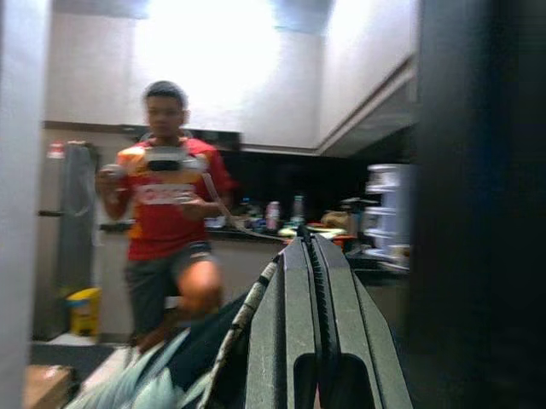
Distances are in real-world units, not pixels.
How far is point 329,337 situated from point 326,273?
0.019 metres

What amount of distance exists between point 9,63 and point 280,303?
124.2cm

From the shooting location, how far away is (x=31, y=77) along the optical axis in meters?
1.061

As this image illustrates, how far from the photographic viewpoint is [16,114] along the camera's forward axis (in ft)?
3.297

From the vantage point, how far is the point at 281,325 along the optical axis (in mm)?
73

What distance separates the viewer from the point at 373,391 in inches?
2.48

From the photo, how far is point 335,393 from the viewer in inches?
2.67

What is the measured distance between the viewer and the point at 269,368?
6.6 centimetres

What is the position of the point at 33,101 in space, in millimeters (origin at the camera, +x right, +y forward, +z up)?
(-750, 1068, 309)

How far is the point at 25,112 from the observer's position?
1035mm

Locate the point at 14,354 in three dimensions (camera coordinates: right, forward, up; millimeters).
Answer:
(-784, 1037, -465)

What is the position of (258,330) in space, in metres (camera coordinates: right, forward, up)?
(-0.003, 0.074, -0.028)

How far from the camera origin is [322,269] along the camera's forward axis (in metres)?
0.088

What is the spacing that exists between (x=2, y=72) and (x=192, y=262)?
77.3 cm

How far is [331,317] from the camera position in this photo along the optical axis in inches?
2.94

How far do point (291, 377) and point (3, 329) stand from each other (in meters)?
1.259

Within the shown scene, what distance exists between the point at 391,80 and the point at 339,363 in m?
1.117

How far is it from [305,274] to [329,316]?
13mm
